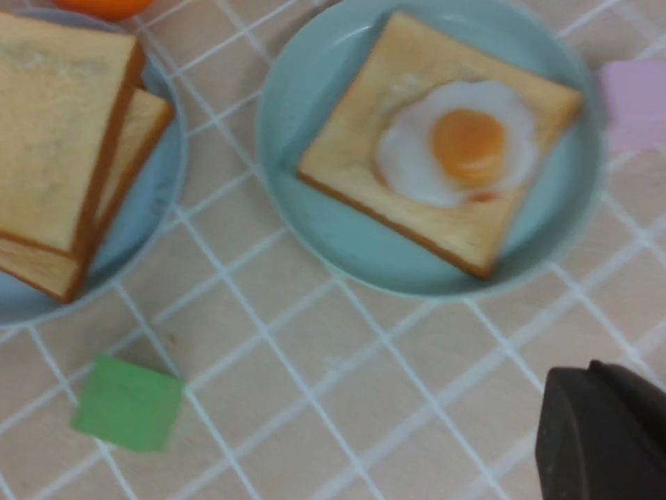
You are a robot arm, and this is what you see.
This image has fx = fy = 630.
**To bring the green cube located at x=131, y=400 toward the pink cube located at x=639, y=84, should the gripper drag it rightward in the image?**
yes

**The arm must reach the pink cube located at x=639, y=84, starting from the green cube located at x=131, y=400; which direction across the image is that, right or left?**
right

